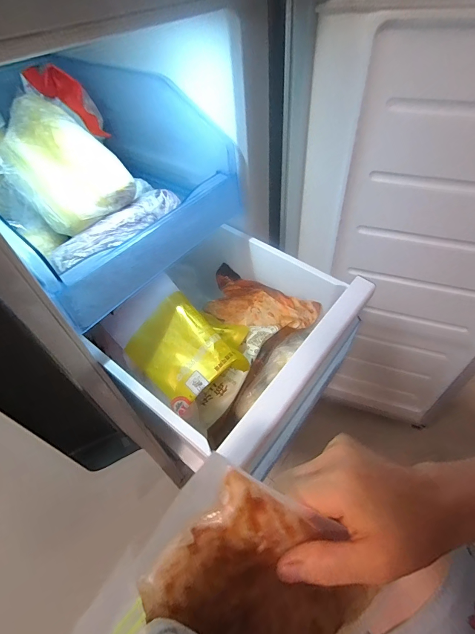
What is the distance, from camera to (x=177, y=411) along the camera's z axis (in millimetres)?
394

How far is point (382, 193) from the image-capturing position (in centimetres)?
41.5

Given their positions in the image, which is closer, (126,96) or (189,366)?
(189,366)

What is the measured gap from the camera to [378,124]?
0.357 metres

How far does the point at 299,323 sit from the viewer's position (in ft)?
1.608

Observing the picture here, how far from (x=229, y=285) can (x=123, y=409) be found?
0.260 metres

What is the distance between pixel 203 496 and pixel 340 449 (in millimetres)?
102

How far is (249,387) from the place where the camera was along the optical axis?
1.567 feet

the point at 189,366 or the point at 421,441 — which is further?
the point at 421,441

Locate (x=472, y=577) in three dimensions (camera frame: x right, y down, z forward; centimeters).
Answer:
(25.7, 28.4, 34.7)

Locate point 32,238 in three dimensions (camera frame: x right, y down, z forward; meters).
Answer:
(-0.230, -0.088, 0.370)

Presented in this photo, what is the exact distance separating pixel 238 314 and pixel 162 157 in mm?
272

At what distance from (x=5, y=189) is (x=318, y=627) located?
0.467 m

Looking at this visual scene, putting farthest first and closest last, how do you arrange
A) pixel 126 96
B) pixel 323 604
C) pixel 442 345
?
pixel 442 345, pixel 126 96, pixel 323 604

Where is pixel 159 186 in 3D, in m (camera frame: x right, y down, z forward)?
(-0.130, -0.218, 0.541)

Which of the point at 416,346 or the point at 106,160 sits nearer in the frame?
the point at 106,160

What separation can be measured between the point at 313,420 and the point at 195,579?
2.484 ft

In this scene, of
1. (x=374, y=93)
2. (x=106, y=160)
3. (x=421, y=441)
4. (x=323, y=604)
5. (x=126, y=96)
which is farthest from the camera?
(x=421, y=441)

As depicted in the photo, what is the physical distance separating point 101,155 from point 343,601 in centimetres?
47.3

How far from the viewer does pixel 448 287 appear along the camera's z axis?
46.7 cm

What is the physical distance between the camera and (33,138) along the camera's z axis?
36.9 centimetres

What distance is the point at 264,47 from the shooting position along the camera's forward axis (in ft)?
1.225

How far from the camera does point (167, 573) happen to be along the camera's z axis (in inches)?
7.55
